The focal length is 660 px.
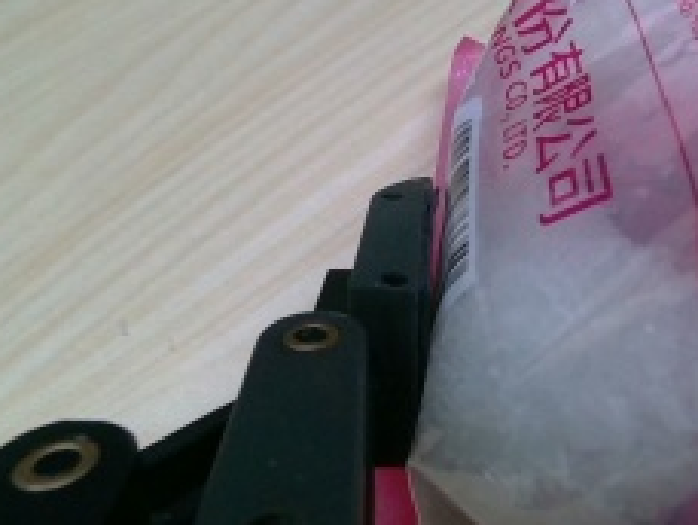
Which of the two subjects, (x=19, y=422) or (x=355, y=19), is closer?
(x=19, y=422)

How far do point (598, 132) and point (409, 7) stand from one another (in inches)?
5.70

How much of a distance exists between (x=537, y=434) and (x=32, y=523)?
0.148 ft

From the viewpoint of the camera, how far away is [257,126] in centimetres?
19.9

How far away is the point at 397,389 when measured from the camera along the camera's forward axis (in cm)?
8.4

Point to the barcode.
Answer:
[458, 184]

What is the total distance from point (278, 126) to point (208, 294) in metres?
0.055

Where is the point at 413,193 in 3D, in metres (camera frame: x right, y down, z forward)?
(0.011, -0.011, 0.108)

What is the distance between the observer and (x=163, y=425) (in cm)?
15.8

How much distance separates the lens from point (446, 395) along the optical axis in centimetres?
7.8

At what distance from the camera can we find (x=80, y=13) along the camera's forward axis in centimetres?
24.1

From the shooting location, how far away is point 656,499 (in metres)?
0.058

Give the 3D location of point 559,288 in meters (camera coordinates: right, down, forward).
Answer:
(0.025, 0.003, 0.075)

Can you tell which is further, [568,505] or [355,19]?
[355,19]

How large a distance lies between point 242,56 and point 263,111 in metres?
0.026

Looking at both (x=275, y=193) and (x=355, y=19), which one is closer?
(x=275, y=193)

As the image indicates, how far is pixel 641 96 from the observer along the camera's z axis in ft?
0.284

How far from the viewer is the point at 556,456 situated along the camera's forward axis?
65mm
